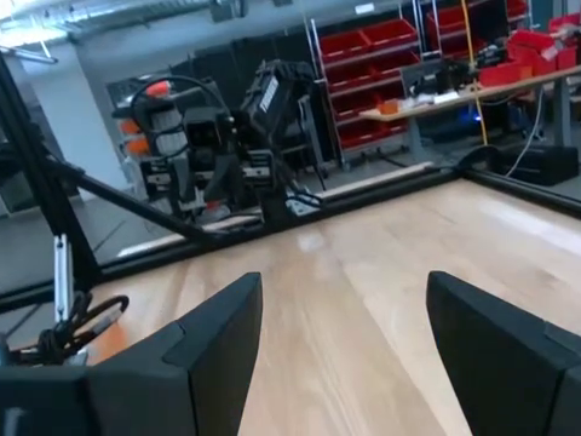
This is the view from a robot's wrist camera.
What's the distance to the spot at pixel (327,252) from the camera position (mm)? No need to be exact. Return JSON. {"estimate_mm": 563}
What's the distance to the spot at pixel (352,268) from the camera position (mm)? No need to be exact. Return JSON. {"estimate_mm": 499}
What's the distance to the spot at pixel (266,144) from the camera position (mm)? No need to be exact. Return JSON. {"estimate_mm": 597}
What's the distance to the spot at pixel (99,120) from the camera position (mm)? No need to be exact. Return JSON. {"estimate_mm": 4404}
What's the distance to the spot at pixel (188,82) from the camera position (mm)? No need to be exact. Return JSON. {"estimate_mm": 591}
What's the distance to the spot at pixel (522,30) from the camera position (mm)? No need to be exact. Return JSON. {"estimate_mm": 2335}
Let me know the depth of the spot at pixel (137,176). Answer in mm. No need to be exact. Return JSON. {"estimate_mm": 552}
